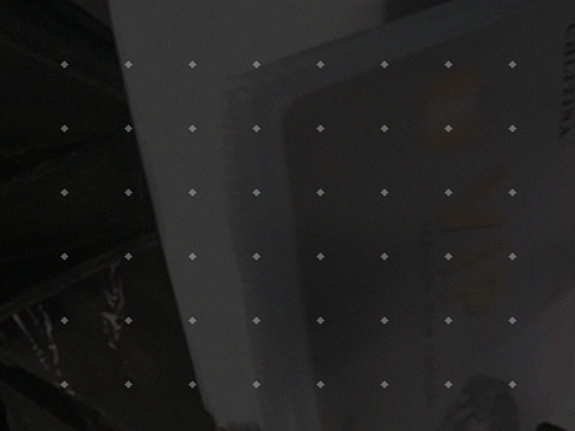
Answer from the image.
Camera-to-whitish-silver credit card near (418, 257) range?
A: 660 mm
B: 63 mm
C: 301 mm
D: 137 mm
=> D
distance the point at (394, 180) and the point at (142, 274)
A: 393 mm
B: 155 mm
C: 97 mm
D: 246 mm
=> B
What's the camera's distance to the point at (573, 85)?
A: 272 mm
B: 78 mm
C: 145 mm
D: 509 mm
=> C
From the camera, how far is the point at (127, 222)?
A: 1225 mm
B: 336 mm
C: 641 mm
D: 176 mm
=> D
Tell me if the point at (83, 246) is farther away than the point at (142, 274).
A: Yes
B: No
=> B
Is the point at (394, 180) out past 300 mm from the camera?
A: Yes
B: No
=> B
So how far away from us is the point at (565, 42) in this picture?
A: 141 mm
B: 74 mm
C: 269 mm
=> A
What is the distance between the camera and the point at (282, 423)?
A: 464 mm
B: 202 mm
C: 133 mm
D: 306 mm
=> C
